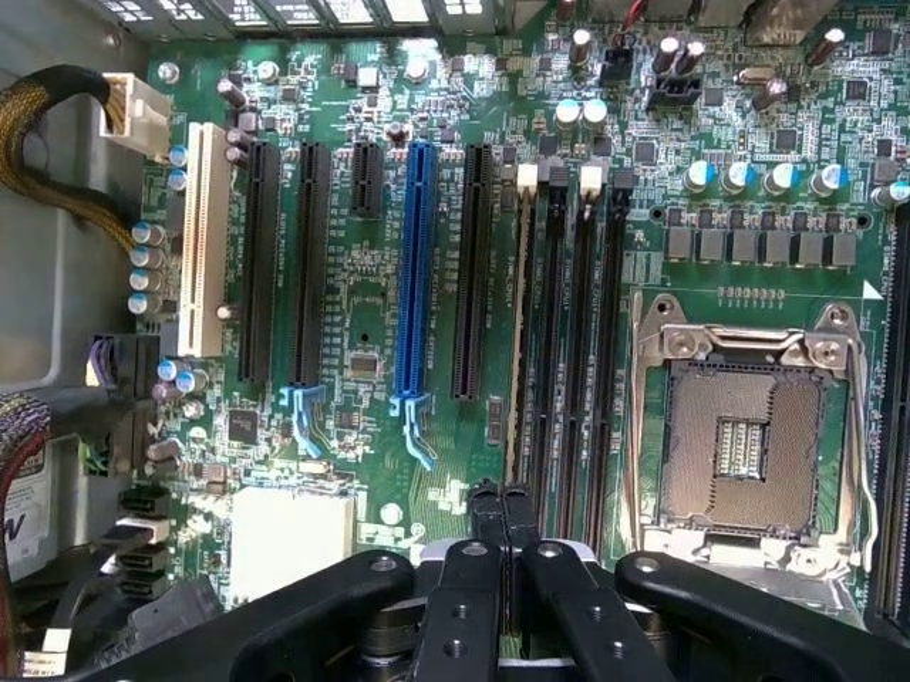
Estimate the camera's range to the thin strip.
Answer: about 185 millimeters
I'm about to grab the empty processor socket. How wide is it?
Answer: about 49 millimeters
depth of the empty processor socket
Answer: about 191 millimeters
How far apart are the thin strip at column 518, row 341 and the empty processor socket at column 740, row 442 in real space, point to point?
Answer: about 85 millimeters
